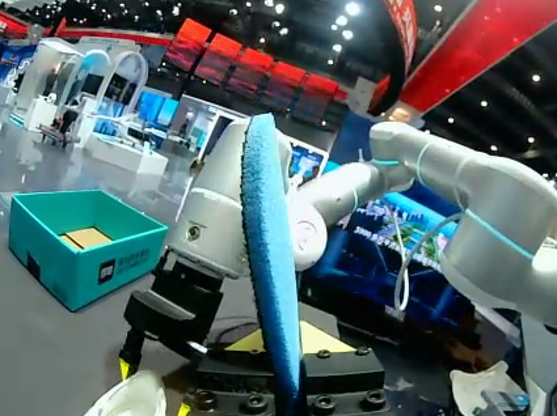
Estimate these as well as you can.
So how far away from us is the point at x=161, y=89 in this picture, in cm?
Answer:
approximately 621.6cm
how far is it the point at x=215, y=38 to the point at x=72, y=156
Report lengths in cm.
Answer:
approximately 451.5cm
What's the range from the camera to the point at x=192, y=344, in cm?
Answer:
approximately 27.1cm
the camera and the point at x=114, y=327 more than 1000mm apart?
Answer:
no
